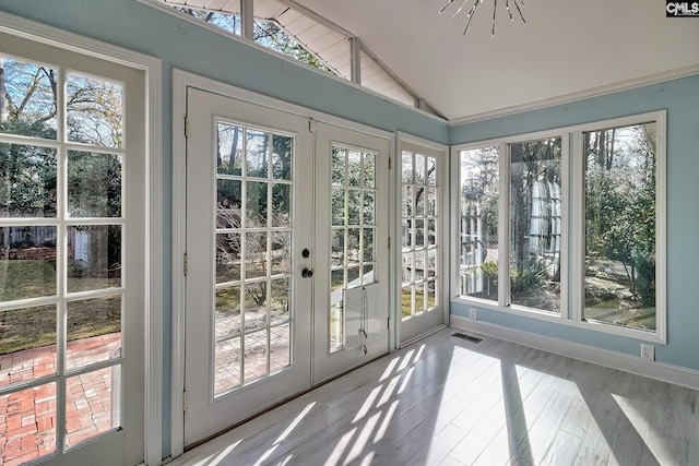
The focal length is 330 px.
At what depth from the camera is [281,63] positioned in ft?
7.47

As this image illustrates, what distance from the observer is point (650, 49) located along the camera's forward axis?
2479 mm

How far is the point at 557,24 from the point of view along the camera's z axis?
246 cm

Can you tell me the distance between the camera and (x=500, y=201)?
141 inches

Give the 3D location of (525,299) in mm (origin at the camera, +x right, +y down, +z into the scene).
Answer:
(1839, 695, 3477)

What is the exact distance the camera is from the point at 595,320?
3053mm

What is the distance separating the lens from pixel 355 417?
215 cm

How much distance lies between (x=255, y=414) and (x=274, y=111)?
1988 mm

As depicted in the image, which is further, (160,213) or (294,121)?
(294,121)

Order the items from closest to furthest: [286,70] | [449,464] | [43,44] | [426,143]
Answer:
[43,44]
[449,464]
[286,70]
[426,143]

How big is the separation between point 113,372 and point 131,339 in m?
0.17

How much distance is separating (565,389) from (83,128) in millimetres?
3475

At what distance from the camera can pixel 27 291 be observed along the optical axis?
1.45m

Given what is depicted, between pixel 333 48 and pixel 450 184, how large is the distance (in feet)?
6.62

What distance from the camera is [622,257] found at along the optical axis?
9.60ft

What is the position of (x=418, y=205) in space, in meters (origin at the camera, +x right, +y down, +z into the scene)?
(0.74, -0.29, 3.56)

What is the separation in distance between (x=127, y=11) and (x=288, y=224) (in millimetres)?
1408

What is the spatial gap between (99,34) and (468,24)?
2.38 meters

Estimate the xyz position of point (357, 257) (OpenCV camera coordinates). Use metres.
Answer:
(0.07, 0.21, 2.89)

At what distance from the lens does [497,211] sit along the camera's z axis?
364 cm

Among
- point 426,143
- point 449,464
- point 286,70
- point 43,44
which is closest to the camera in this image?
point 43,44

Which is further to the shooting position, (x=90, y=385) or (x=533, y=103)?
(x=533, y=103)
